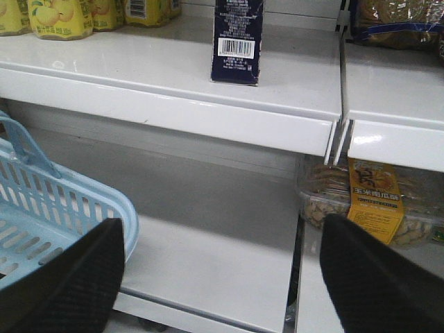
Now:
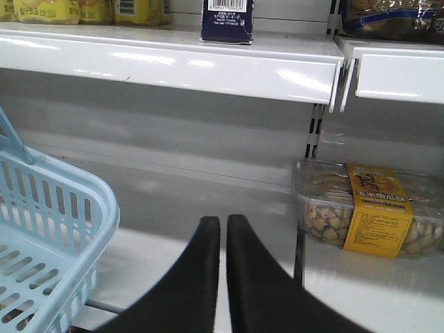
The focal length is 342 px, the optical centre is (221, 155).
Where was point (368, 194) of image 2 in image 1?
[364, 192]
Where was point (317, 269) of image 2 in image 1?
[313, 257]
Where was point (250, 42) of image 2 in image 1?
[256, 85]
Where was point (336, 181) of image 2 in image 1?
[336, 175]
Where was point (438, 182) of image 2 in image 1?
[434, 175]
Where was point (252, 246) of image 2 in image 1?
on the gripper
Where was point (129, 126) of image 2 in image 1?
hidden
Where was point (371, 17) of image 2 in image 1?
[378, 28]
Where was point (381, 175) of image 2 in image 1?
[379, 170]
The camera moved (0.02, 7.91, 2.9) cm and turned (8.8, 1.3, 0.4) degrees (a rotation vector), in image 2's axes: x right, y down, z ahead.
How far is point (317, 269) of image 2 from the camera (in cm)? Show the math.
Match in image 1: (313, 257)
Lens distortion: small
With the camera's turn undone = (313, 257) rotated by (-8.8, -1.3, -0.4) degrees = (311, 316)
Disparity in y = 316 - 269 = 47 px
Pixels from centre = 316 - 155 = 161 px
Depth = (focal length * move down - pixels from centre * move ahead) / disparity = (342 * 7.91 - 161 * 2.9) / 47 = (2705.22 - 466.9) / 47 = 2238.32 / 47 = 47.6 cm
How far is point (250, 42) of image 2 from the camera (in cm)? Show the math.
Match in image 1: (256, 85)
Lens distortion: small
With the camera's turn undone = (256, 85) rotated by (-8.8, -1.3, -0.4) degrees = (247, 138)
Disparity in y = 138 - 42 = 96 px
Pixels from centre = 138 - 155 = -17 px
Depth = (focal length * move down - pixels from centre * move ahead) / disparity = (342 * 7.91 - (-17) * 2.9) / 96 = (2705.22 - (-49.3)) / 96 = 2754.52 / 96 = 28.7 cm
